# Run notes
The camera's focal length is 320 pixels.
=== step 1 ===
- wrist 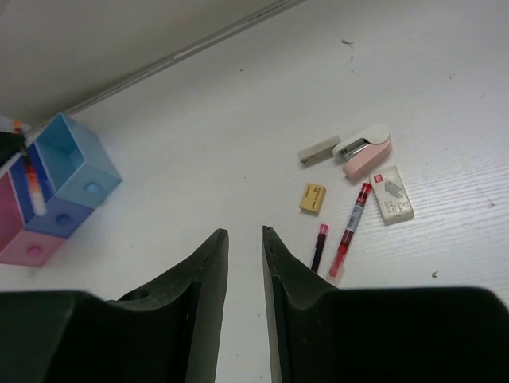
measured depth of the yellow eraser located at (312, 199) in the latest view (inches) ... 14.6
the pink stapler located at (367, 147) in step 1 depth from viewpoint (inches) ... 13.8
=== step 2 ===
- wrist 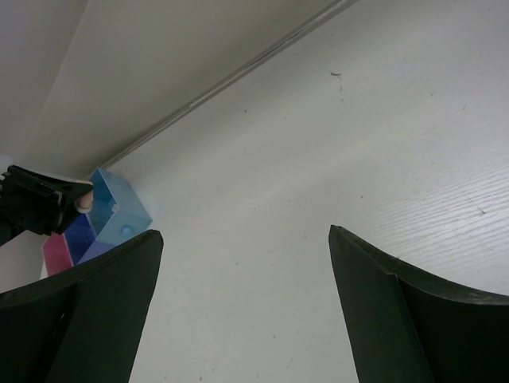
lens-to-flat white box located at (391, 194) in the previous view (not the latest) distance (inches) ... 13.1
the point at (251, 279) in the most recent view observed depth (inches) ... 17.1
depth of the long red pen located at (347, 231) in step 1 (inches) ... 13.6
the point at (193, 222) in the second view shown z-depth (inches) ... 21.3
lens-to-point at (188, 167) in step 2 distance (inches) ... 23.7
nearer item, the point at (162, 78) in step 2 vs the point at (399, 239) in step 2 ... point at (399, 239) in step 2
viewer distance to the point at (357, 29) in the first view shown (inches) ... 17.4
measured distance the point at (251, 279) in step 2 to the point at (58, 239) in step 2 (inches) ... 19.6
